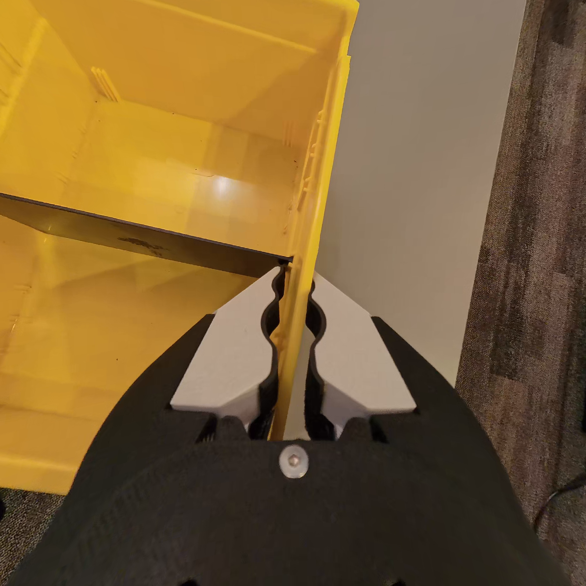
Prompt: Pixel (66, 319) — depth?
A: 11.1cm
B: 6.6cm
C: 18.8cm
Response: C

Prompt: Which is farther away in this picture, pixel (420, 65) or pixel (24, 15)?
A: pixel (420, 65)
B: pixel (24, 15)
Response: A

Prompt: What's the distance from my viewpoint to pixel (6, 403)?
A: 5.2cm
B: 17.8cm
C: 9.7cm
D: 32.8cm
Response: B

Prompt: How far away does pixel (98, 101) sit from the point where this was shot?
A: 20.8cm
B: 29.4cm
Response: A

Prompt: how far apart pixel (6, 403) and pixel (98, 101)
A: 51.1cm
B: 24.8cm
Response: B

